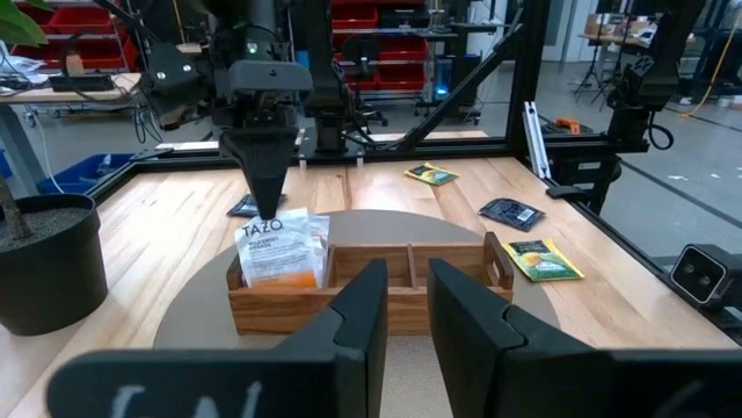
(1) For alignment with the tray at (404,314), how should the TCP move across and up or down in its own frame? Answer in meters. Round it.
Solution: Go 0.02 meters to the right and 0.14 meters down.
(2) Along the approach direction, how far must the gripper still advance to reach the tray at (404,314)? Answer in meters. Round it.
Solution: 0.18 meters along the approach axis.
